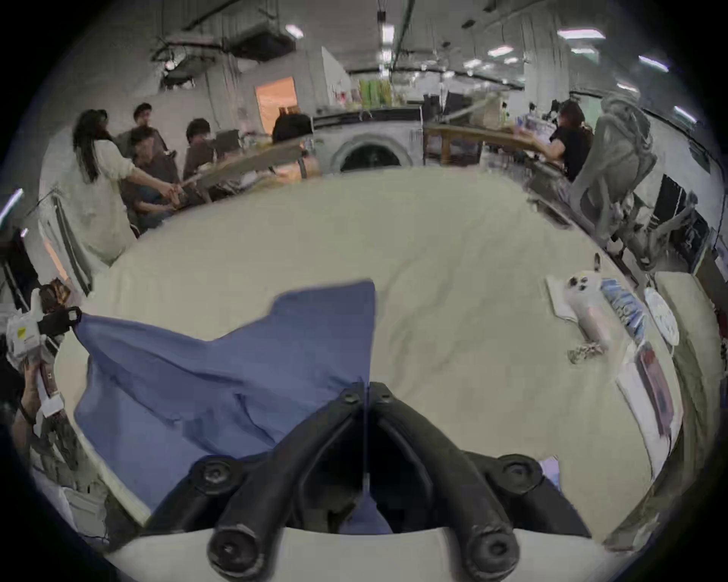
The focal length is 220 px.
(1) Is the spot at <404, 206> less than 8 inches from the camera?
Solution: no
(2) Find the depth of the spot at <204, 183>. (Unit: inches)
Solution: 39.3 inches
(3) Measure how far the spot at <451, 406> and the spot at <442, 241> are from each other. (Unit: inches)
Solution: 10.9 inches
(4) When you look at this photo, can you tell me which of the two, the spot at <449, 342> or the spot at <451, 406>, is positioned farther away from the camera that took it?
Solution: the spot at <449, 342>
